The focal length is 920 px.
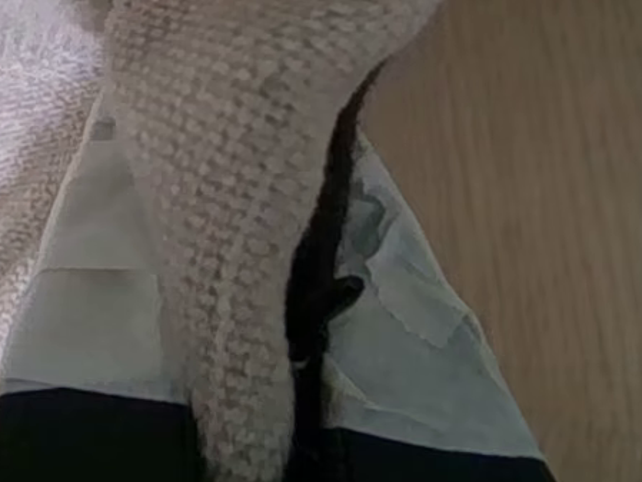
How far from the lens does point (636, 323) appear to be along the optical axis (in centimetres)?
36.2

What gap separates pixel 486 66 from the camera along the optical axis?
34.8 centimetres

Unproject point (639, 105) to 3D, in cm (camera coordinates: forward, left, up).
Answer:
(33.1, -10.4, 4.6)

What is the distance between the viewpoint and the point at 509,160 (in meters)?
0.358

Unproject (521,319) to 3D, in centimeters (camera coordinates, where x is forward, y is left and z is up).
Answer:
(38.1, -7.4, -2.9)

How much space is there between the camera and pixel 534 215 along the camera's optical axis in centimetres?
36.2

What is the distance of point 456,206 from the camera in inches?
14.73

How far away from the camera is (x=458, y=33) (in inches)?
13.66

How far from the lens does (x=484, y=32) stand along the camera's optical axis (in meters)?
0.342

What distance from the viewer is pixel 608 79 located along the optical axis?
0.332m

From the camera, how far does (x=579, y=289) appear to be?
366 mm
